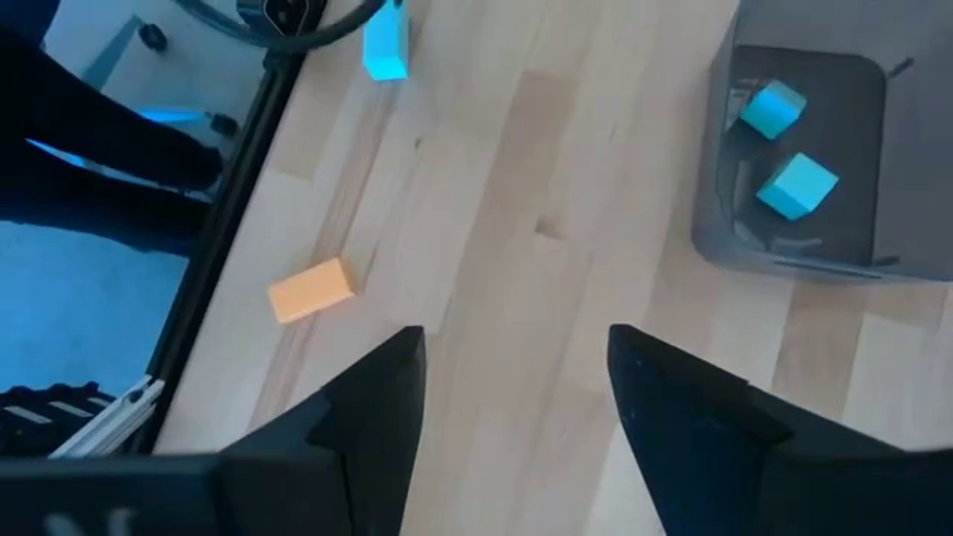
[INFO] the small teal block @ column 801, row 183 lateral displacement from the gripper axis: 210 mm right.
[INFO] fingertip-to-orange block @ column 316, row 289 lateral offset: 134 mm left.
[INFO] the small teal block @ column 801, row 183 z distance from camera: 324 mm.
